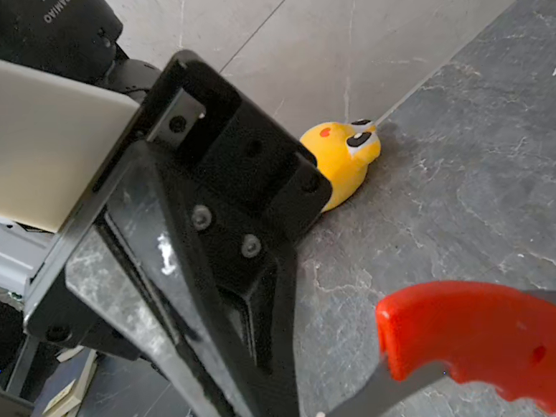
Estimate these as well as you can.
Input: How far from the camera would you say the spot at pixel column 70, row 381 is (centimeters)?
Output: Roughly 86.5 centimeters
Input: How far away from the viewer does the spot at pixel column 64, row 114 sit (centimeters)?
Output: Roughly 14.4 centimeters
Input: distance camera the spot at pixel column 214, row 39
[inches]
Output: Roughly 26.2 inches
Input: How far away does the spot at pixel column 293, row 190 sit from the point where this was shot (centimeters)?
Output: Roughly 17.0 centimeters
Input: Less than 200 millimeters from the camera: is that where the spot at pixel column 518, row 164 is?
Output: Nope
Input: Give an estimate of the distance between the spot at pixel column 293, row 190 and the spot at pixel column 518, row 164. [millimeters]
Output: Roughly 346 millimeters
